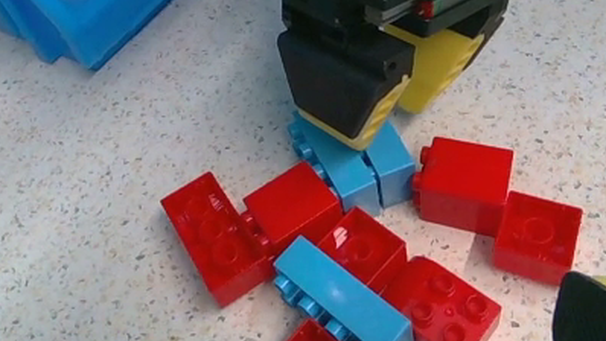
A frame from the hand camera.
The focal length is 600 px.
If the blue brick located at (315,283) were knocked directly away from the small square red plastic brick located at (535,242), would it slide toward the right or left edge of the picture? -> left
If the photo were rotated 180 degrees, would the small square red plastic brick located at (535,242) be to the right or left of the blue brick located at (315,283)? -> left
